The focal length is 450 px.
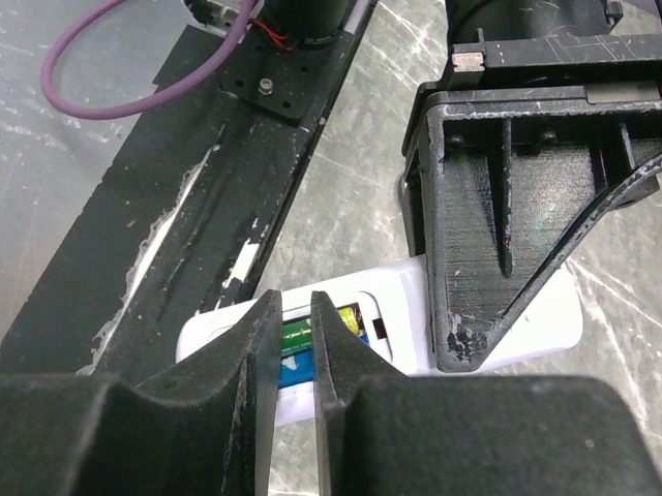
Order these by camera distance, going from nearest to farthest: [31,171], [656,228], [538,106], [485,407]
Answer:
[485,407]
[538,106]
[31,171]
[656,228]

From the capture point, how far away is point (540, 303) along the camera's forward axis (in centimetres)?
15.2

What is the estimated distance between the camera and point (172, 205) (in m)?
0.305

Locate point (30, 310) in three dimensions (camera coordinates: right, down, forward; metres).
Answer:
(-0.180, 0.038, 0.260)

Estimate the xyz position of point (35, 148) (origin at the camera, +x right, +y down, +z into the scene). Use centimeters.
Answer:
(-20.0, -6.8, 29.3)

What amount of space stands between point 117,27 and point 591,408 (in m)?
0.401

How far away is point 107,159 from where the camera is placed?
0.994 feet

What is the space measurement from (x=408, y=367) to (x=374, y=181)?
230 millimetres

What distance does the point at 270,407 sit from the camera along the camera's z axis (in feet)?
0.375

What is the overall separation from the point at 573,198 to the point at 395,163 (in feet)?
0.747

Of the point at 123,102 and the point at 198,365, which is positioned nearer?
the point at 198,365

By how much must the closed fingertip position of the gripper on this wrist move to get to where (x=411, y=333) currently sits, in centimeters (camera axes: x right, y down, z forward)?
(3.8, 1.0, 0.1)

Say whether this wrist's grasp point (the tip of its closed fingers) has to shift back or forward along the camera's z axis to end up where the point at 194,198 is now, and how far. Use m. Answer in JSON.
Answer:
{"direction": "forward", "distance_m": 0.163}

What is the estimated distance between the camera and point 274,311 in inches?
4.89

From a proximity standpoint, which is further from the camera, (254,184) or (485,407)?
(254,184)

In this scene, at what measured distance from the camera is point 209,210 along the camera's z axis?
313 millimetres

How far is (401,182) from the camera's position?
0.363 m

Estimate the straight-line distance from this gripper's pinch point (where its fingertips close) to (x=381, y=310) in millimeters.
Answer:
29

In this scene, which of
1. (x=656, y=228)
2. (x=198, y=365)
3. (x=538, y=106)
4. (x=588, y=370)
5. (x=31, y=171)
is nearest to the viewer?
(x=198, y=365)

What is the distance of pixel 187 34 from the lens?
0.352 m

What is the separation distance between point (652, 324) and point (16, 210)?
488 millimetres

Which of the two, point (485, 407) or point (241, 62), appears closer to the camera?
point (485, 407)

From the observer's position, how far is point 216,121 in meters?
0.335

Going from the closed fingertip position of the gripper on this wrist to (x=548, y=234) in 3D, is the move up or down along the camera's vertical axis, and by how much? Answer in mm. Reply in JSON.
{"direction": "up", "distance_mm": 22}

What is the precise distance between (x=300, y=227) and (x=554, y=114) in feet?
0.694

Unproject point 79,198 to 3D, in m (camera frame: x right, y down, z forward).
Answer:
(-0.167, -0.033, 0.289)

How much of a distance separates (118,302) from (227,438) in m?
0.245
